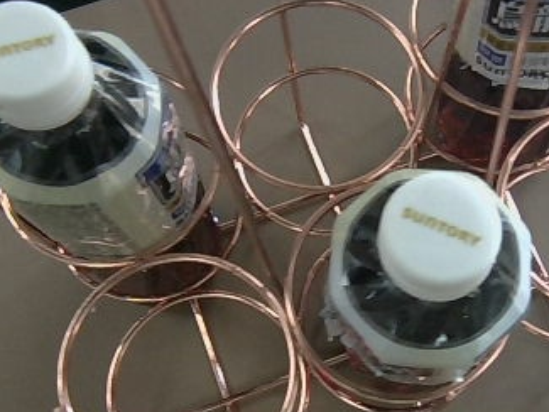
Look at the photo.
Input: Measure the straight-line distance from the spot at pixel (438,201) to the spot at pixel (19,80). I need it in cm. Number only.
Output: 11.7
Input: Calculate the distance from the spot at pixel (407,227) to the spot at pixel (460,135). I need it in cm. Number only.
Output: 20.9
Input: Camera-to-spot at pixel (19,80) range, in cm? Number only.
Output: 22.3
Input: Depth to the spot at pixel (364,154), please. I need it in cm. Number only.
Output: 43.4
